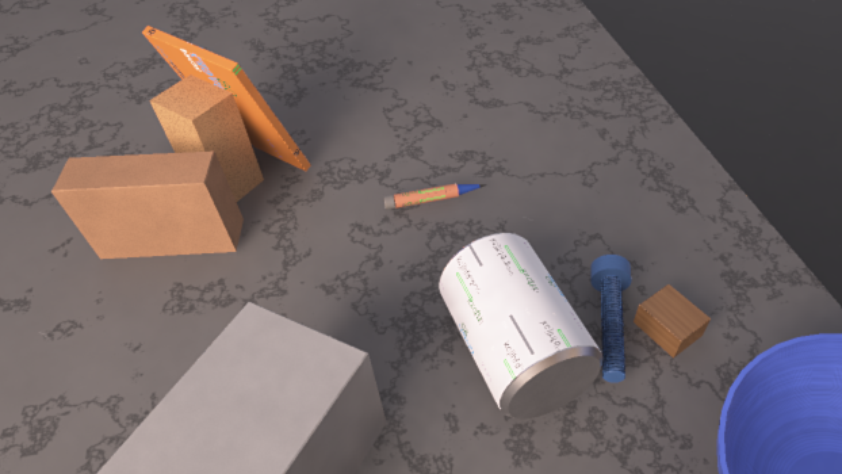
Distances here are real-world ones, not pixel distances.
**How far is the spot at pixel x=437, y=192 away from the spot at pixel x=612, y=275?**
Around 17.2 centimeters.

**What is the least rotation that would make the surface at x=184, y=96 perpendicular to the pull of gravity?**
Around 0°.

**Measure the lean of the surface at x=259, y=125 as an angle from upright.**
Around 17°.

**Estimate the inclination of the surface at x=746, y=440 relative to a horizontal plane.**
Around 43°.

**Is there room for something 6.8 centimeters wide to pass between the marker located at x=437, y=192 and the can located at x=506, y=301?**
Yes.

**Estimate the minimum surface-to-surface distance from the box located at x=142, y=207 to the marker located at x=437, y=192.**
Around 12.1 centimeters.

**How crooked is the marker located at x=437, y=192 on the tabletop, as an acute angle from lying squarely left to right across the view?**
Around 11°.

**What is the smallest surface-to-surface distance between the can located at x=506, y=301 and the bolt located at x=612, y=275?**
Around 0.9 centimeters.

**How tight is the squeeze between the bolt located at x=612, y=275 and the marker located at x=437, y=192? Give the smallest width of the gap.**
Around 13.0 centimeters.

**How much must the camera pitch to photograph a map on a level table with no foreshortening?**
Around 43°.

